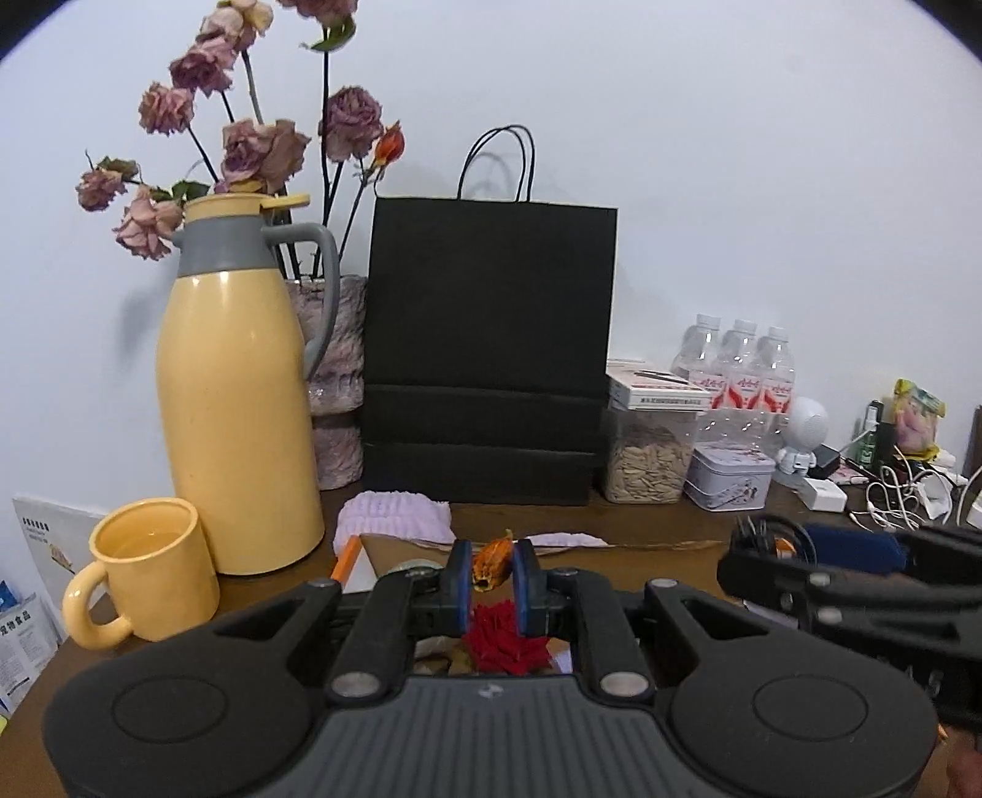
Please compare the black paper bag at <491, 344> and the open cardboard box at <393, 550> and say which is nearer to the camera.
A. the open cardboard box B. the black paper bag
A
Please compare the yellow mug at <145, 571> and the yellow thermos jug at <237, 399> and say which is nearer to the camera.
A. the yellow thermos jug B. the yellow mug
B
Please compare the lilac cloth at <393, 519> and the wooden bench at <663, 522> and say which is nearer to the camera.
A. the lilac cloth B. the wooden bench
A
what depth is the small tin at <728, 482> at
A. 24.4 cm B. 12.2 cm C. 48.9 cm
C
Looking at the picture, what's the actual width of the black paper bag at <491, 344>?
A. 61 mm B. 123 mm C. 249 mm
C
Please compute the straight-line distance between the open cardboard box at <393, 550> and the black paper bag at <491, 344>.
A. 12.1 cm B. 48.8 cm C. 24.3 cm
C
